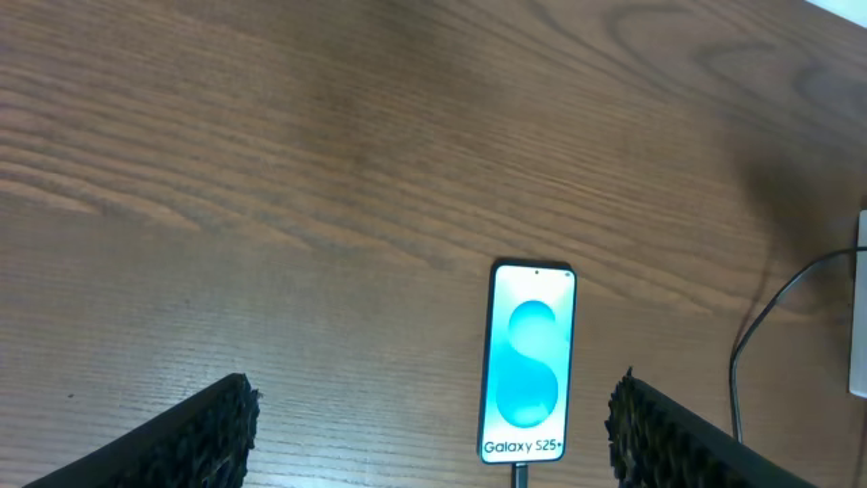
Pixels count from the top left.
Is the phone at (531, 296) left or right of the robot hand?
right
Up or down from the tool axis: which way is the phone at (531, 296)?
down
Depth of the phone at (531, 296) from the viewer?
about 35.4 cm
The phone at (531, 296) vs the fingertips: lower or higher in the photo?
higher
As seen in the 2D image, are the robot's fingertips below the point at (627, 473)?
no
